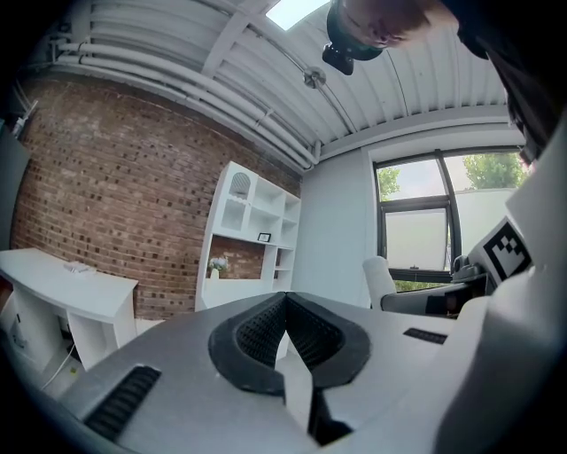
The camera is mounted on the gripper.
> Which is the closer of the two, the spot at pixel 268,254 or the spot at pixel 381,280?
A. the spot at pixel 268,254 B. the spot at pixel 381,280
B
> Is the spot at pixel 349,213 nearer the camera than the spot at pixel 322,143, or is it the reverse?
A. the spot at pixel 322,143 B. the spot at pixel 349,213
B
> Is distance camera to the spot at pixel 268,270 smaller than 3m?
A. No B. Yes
B
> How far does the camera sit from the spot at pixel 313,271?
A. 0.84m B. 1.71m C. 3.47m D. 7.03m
B
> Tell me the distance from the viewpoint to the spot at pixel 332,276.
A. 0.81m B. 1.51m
B
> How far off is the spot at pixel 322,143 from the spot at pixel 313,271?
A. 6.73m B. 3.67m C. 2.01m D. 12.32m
C
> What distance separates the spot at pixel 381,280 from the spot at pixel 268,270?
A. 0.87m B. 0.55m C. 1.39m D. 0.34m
C
